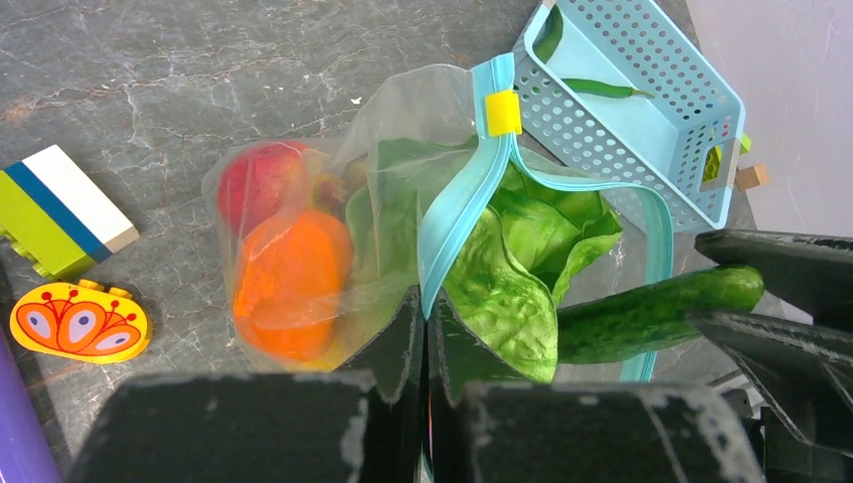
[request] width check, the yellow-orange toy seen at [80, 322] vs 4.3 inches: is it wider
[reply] nope
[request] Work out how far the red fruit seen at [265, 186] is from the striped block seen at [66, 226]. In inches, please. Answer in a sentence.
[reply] I get 4.6 inches.
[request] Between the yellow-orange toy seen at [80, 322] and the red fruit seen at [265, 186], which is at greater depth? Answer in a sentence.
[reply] The red fruit is deeper.
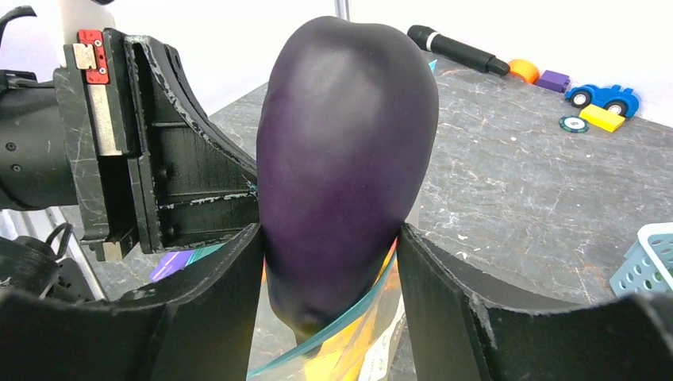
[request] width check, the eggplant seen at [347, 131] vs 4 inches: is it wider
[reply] nope
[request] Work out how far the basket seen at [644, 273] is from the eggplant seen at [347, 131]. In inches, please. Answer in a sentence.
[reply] I get 13.7 inches.
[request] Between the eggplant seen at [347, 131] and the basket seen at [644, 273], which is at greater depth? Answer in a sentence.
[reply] The basket is deeper.
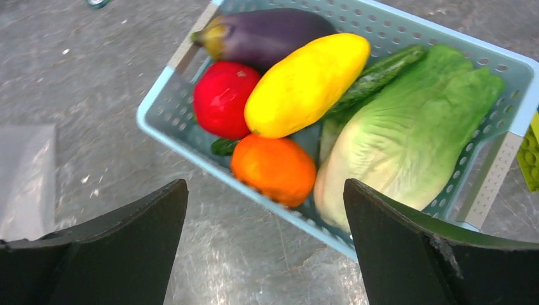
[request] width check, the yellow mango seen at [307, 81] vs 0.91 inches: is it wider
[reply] yep
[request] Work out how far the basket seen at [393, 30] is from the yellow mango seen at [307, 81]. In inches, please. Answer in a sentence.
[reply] I get 4.7 inches.
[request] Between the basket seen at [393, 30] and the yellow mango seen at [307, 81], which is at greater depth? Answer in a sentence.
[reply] The basket is deeper.
